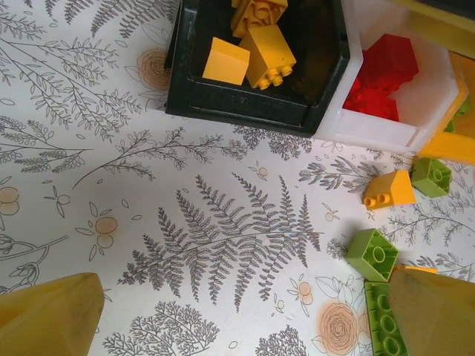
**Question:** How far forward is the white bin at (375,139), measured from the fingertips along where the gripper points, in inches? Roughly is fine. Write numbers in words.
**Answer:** seven inches

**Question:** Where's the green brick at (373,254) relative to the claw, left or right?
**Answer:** right

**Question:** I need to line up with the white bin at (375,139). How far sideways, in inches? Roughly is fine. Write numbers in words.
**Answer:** right: five inches

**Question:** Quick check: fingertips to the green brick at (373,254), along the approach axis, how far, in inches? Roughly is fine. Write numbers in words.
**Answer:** five inches

